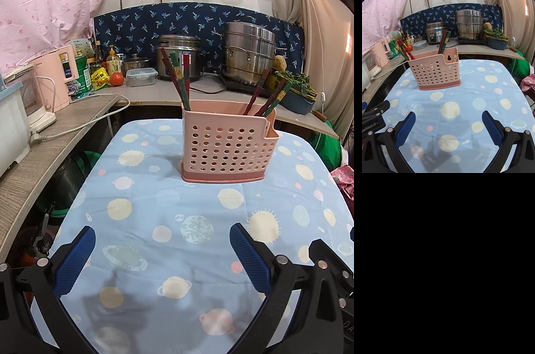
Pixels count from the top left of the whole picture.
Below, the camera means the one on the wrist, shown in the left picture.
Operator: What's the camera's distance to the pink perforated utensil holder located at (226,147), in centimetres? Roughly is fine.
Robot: 27 centimetres
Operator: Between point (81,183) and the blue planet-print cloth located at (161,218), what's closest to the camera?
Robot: the blue planet-print cloth located at (161,218)
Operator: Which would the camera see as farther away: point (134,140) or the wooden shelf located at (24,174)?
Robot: point (134,140)
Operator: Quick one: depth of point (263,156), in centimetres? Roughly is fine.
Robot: 29 centimetres
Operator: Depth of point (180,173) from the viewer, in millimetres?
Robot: 348 millimetres
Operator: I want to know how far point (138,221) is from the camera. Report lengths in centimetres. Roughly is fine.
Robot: 26 centimetres
